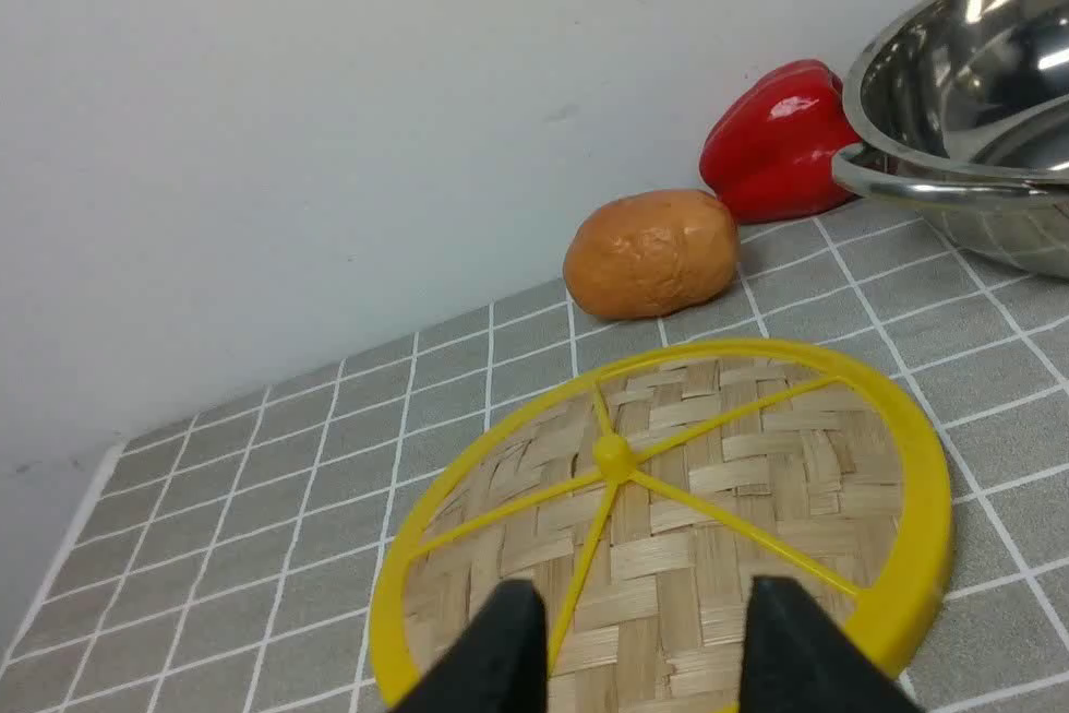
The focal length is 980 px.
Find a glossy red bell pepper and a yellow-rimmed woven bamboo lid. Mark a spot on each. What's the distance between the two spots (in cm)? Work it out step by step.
Glossy red bell pepper: at (776, 140), depth: about 49.8 cm
Yellow-rimmed woven bamboo lid: at (728, 462), depth: about 34.5 cm
Difference across the image: about 15.9 cm
Depth difference = 49.8 - 34.5 = 15.3 cm
Distance = sqrt(difference across the image^2 + depth difference^2) = sqrt(15.9^2 + 15.3^2) = 22.1 cm
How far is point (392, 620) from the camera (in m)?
0.353
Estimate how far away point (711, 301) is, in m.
0.490
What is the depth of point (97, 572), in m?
0.484
